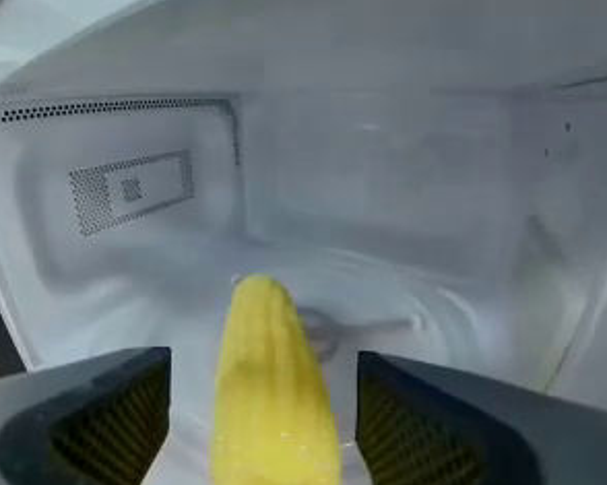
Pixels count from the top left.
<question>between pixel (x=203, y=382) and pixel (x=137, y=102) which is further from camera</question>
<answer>pixel (x=137, y=102)</answer>
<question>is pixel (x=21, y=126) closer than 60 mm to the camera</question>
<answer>No</answer>
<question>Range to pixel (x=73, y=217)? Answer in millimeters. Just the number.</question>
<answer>202</answer>
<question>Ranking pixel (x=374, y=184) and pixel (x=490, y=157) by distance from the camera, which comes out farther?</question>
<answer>pixel (x=374, y=184)</answer>
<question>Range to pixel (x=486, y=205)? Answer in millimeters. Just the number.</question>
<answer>262</answer>
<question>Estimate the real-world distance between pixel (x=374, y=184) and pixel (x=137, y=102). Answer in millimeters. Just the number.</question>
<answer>237</answer>
